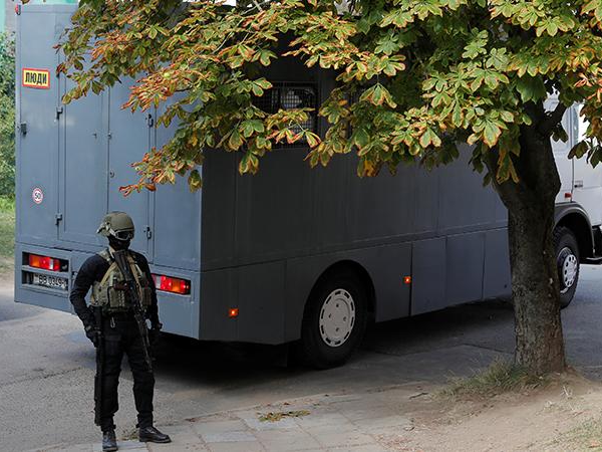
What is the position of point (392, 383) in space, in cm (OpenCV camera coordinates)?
(83, 143, 2084)

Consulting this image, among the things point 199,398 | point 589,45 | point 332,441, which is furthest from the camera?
point 199,398

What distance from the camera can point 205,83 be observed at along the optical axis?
49.5 ft

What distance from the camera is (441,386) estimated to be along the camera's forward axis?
1969 cm

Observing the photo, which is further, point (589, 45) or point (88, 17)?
point (88, 17)

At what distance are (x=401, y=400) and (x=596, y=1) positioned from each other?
615 centimetres

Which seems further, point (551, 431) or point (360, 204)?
point (360, 204)

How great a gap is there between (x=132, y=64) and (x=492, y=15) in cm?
358

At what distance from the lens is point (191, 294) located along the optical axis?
1909cm

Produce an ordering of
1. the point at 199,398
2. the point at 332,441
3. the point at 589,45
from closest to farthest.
the point at 589,45 < the point at 332,441 < the point at 199,398

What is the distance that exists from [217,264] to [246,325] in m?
0.92

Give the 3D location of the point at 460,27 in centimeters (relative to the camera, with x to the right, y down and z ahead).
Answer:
(102, -127, 1470)

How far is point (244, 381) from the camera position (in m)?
21.1

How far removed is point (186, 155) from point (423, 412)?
3.21m

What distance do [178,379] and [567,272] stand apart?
8703 millimetres

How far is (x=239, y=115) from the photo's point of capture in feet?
50.4

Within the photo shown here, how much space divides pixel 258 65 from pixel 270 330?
4434 millimetres

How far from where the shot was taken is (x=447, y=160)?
16.1m

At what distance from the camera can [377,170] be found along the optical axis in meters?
15.4

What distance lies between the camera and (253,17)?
15.5 metres

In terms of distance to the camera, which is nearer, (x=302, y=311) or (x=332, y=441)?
(x=332, y=441)

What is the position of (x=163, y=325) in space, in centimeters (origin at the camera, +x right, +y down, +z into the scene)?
(-118, 86, 1963)

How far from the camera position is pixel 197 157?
52.6ft
